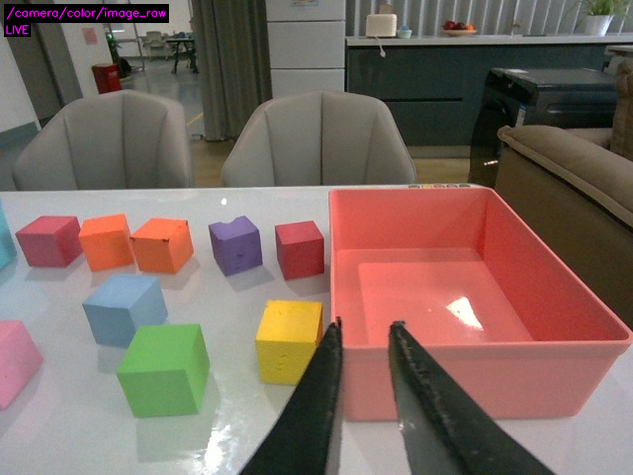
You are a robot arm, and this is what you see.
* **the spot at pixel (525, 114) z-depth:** 178.3 cm
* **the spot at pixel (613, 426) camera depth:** 36.5 cm
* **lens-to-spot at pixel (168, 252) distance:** 57.0 cm
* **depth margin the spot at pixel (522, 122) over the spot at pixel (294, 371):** 141.0 cm
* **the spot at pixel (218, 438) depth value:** 36.1 cm
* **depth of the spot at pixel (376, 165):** 102.5 cm
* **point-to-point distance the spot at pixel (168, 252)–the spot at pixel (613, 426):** 55.6 cm
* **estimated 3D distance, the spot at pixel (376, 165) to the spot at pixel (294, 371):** 73.1 cm
